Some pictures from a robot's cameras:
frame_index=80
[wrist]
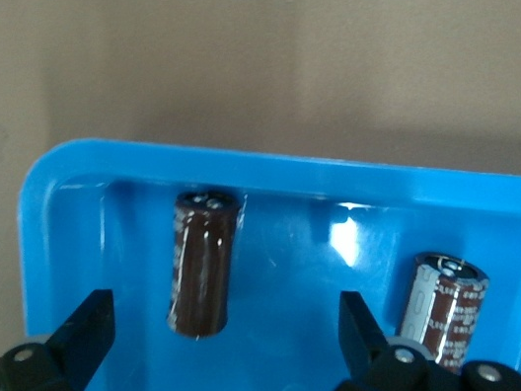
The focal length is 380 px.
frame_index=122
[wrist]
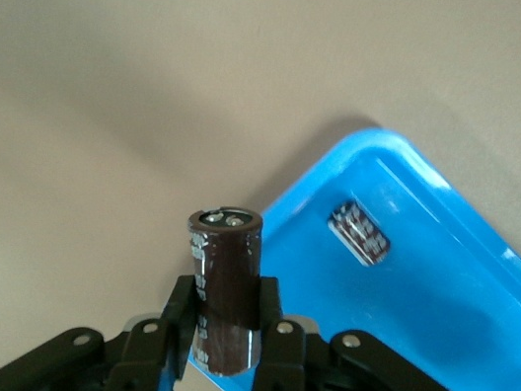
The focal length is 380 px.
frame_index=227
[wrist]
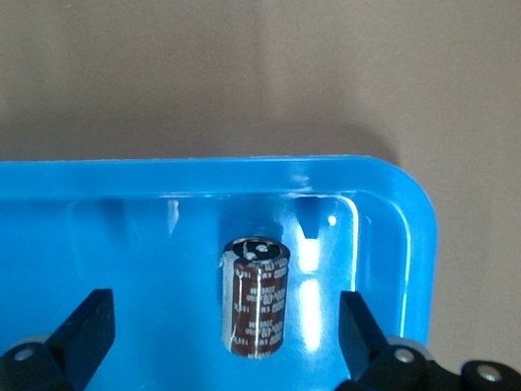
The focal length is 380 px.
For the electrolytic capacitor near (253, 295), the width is 2.8 cm.
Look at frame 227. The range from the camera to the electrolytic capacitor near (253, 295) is 16.1 cm.
